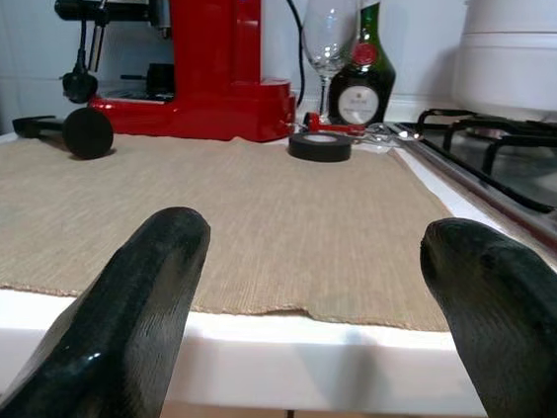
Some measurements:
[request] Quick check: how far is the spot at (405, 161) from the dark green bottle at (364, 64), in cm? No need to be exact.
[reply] 20 cm
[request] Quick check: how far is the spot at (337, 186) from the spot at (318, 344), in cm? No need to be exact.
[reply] 20 cm
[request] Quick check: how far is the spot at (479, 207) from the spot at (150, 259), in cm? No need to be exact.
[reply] 29 cm
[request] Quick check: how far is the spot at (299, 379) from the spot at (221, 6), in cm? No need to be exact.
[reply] 42 cm
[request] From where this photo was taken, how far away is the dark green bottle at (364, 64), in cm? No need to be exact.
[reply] 56 cm
